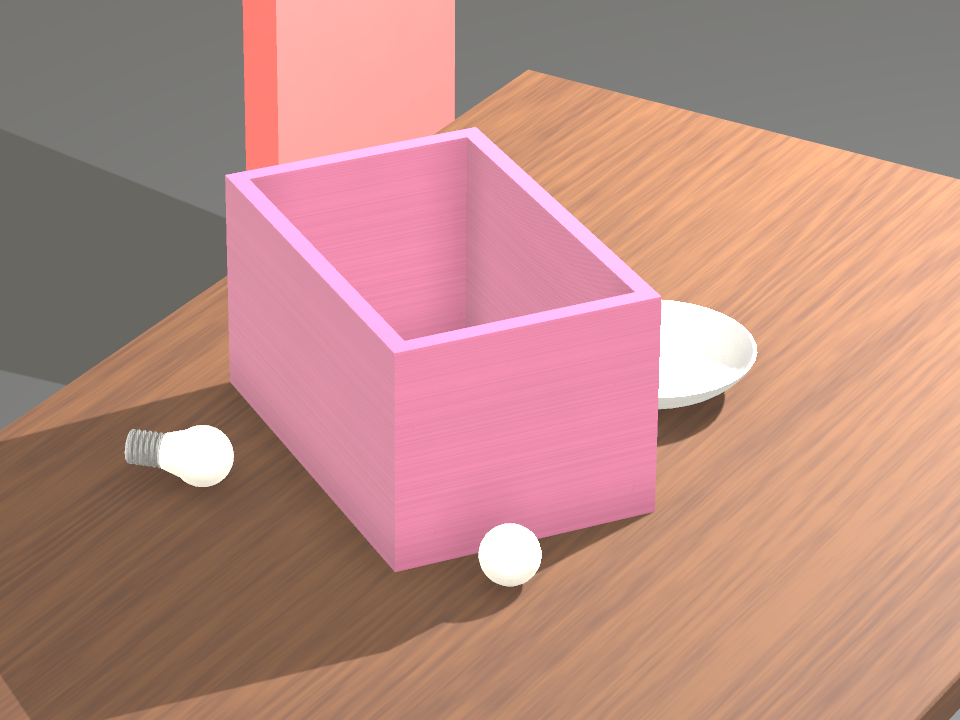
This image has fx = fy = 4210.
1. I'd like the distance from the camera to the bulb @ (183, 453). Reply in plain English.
Roughly 296 cm.
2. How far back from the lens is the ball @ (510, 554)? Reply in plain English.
It's 284 cm away.
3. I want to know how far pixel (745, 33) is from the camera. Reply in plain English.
That's 547 cm.
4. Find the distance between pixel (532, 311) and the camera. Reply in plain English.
I'd estimate 306 cm.
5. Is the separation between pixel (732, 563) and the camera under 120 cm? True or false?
False
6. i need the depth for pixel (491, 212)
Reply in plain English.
About 309 cm from the camera.
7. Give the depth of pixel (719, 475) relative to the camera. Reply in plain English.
Looks like 301 cm.
